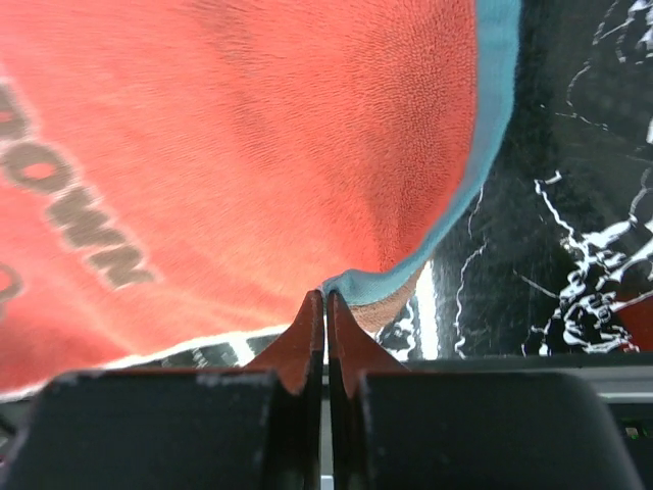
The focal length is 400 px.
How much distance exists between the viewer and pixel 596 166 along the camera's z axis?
0.163m

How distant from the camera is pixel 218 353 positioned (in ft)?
0.887

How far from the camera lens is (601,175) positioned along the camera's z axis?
0.543ft

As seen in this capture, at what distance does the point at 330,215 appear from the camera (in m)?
0.192

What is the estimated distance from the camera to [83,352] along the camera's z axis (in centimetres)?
27.6

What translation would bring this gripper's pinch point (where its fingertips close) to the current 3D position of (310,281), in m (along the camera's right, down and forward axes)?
(-0.009, -0.002, 0.071)

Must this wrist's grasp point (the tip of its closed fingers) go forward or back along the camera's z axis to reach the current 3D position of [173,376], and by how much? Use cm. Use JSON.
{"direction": "back", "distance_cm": 11.5}

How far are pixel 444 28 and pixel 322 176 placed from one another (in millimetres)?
74

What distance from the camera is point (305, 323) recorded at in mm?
111

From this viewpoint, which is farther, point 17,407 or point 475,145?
point 17,407

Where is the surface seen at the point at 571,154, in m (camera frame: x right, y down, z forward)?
(0.098, -0.039, 0.161)

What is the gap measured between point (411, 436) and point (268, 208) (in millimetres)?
170

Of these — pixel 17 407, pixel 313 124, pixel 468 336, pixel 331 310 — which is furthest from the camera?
pixel 17 407

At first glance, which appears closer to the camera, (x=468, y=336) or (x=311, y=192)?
(x=311, y=192)

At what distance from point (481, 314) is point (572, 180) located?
8.8 centimetres

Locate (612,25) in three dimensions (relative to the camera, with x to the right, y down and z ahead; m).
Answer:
(0.095, -0.075, 0.133)

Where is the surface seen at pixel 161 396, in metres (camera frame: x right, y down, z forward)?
(-0.014, 0.012, 0.033)

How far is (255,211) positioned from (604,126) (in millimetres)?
152

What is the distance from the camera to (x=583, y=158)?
162mm

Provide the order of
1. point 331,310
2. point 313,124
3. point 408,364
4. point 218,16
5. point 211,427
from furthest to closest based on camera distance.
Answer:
point 408,364 → point 313,124 → point 218,16 → point 331,310 → point 211,427

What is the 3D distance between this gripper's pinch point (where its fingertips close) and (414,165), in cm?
7.0

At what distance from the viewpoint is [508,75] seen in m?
0.144

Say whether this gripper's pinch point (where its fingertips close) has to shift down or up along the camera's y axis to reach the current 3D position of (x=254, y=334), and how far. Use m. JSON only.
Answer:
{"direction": "down", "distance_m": 0.035}

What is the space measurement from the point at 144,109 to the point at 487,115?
140 mm

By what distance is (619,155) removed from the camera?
0.159 metres

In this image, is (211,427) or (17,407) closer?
(211,427)

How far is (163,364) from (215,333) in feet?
0.201
